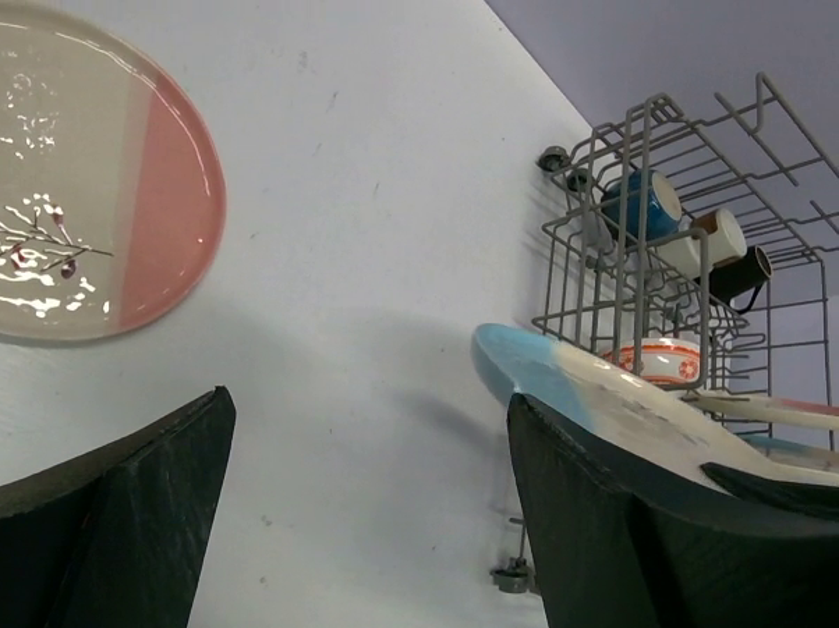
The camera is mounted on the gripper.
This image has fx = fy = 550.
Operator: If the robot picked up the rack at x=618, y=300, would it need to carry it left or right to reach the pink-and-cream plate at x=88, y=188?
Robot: Left
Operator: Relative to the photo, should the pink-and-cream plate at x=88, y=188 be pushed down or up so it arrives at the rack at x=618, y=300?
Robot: Down
